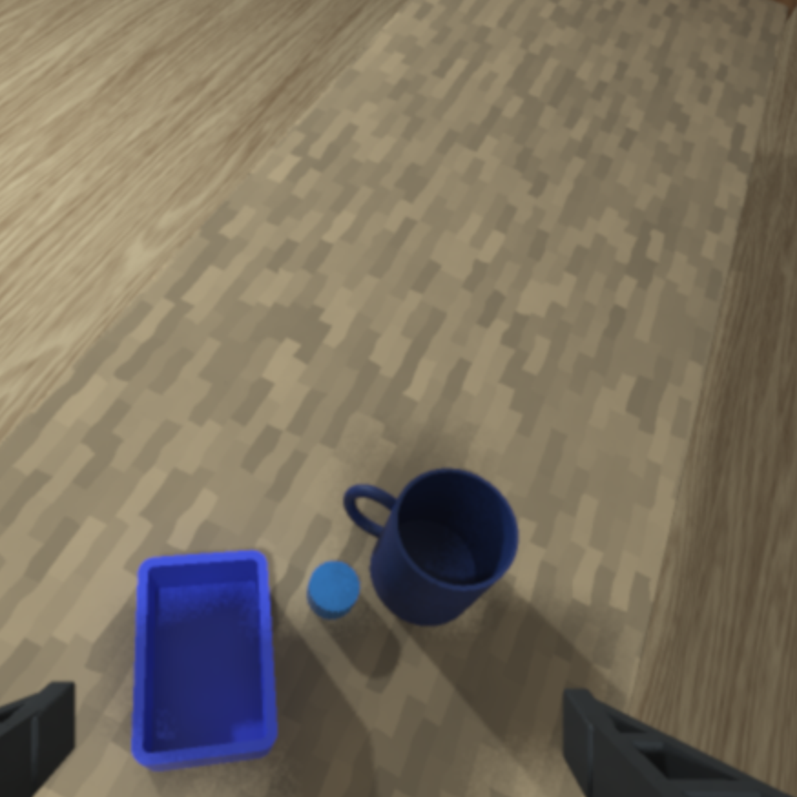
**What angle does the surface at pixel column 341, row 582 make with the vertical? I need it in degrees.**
90°

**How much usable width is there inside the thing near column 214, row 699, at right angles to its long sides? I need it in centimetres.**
7 cm

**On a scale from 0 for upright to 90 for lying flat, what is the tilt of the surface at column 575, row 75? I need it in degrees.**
90°

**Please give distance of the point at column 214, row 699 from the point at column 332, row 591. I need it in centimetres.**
11 cm

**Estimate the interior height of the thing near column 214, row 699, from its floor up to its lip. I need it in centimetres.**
5 cm

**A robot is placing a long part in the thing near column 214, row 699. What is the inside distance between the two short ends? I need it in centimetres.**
11 cm

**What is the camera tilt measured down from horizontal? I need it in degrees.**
56°

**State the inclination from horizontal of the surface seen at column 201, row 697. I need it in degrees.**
0°

